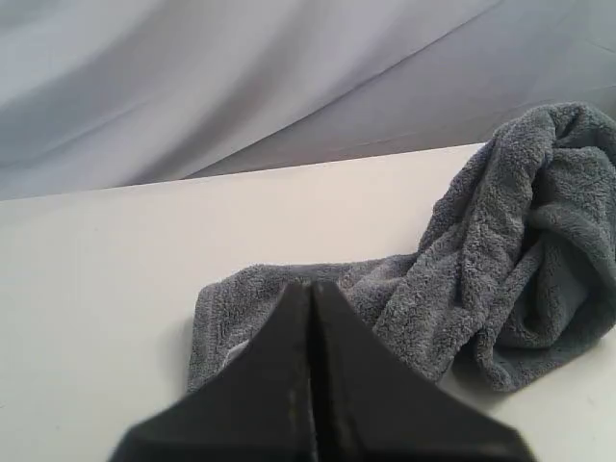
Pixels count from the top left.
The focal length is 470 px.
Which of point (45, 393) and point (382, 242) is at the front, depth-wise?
Point (45, 393).

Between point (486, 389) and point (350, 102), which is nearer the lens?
Point (486, 389).

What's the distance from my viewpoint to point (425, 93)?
1095mm.

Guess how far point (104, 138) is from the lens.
1105mm.

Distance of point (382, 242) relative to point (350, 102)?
665mm.

